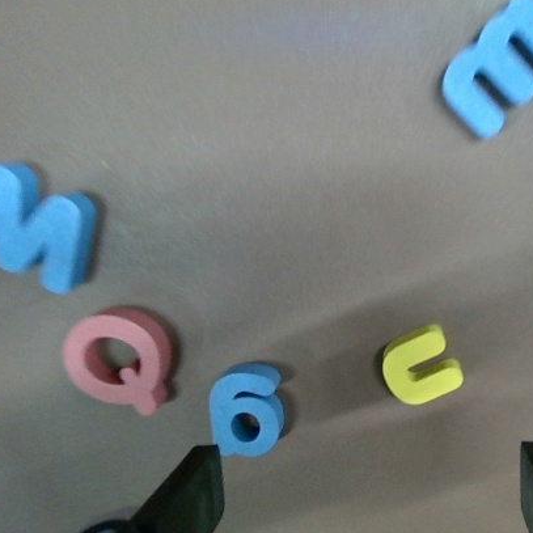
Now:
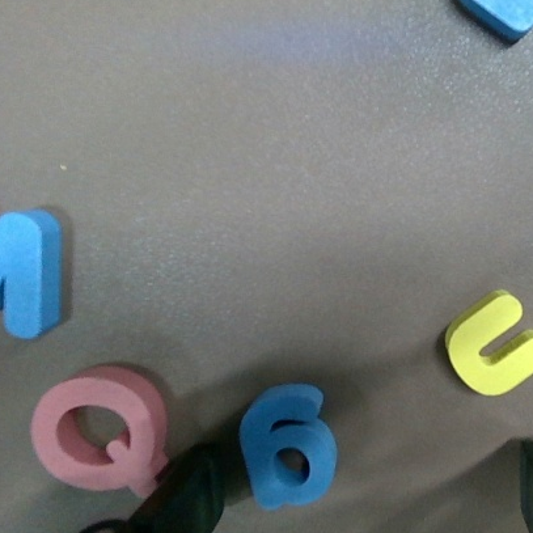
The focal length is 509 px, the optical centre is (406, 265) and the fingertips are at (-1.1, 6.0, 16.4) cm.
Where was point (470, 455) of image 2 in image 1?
[385, 444]
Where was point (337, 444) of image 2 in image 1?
[284, 415]
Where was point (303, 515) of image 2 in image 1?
[249, 463]
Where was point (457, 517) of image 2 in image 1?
[367, 487]
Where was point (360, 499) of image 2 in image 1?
[296, 458]
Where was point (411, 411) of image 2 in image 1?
[346, 402]
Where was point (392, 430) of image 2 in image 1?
[329, 413]
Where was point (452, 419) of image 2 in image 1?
[376, 415]
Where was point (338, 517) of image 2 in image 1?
[276, 469]
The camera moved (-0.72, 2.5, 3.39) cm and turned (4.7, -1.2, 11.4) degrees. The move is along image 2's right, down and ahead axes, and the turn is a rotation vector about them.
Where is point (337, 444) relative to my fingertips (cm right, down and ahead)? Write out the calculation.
In image 1: (284, 415)
Lens distortion: small
Corrected for the turn = (284, 415) rotated by (-4.7, 1.2, -11.4) degrees = (329, 482)
Disparity in y = 482 − 444 = 38 px
Pixels from centre = 482 − 265 = 217 px
Depth = (focal length × move down − pixels from centre × move ahead) ÷ disparity = (509 × 2.5 − 217 × 3.39) ÷ 38 = (1272.5 − 735.63) ÷ 38 = 536.87 ÷ 38 = 14.1 cm
Right of the camera = (x − centre x) × depth ÷ focal length = (337 − 406) × 14.1 ÷ 509 = -1.9 cm
Down from the camera = (y − centre y) × depth ÷ focal length = (444 − 265) × 14.1 ÷ 509 = 5.0 cm
Offset = (right, down, depth) − fingertips = (-1.9, 5.0, 14.1) − (-1.1, 6.0, 16.4) = (-0.8, -1.0, -2.3) cm
Between the fingers? maybe
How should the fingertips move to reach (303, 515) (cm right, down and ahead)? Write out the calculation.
In image 1: (249, 463)
Lens distortion: small
Corrected for the turn = (249, 463) rotated by (-4.7, 1.2, -11.4) degrees = (302, 539)
Disparity in y = 539 − 515 = 24 px
Pixels from centre = 539 − 265 = 274 px
Depth = (focal length × move down − pixels from centre × move ahead) ÷ disparity = (509 × 2.5 − 274 × 3.39) ÷ 24 = (1272.5 − 928.86) ÷ 24 = 343.64 ÷ 24 = 14.3 cm
Right of the camera = (x − centre x) × depth ÷ focal length = (303 − 406) × 14.3 ÷ 509 = -2.9 cm
Down from the camera = (y − centre y) × depth ÷ focal length = (515 − 265) × 14.3 ÷ 509 = 7.0 cm
Offset = (right, down, depth) − fingertips = (-2.9, 7.0, 14.3) − (-1.1, 6.0, 16.4) = (-1.8, 1.0, -2.1) cm
Between the fingers? yes
